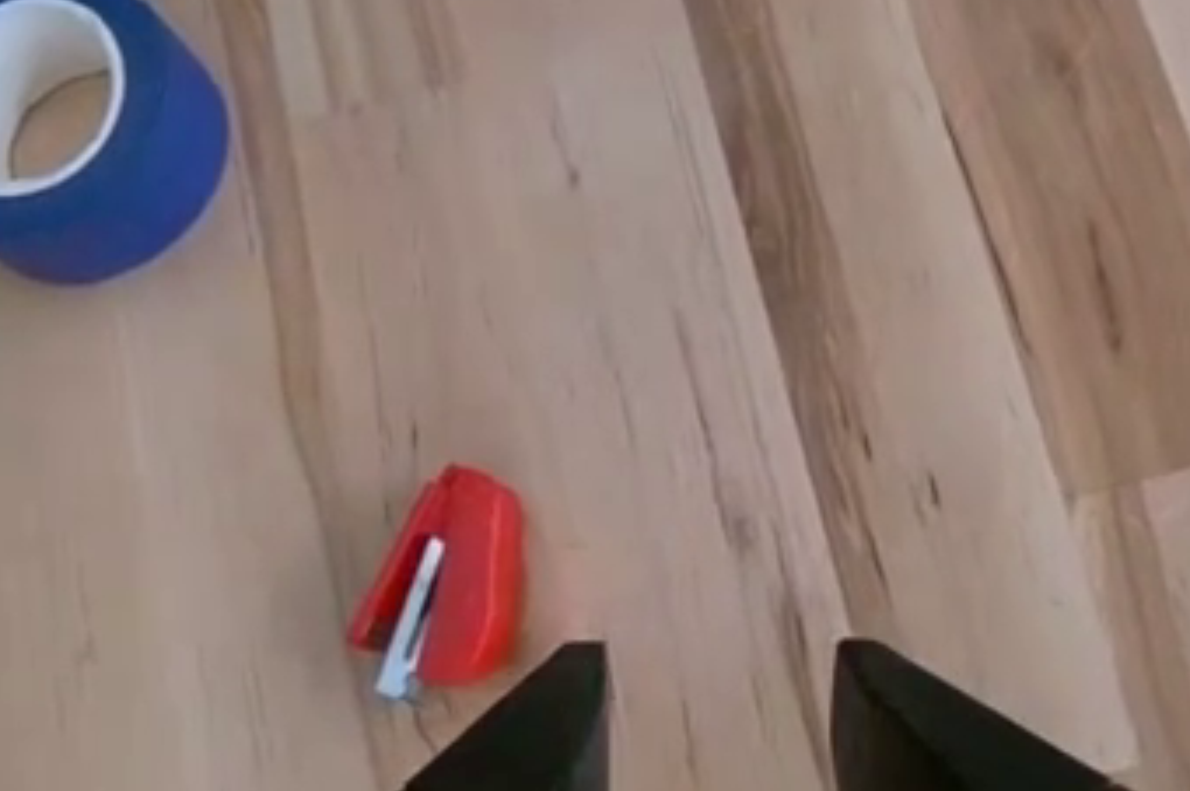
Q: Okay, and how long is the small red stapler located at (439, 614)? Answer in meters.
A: 0.043 meters.
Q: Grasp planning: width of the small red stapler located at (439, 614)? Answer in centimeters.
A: 2.7 centimeters.
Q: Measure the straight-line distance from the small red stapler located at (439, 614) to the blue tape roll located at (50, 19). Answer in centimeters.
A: 14.9 centimeters.
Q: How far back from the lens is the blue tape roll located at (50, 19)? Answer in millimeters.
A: 231 millimeters.
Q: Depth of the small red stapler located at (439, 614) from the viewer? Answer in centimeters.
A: 20.5 centimeters.
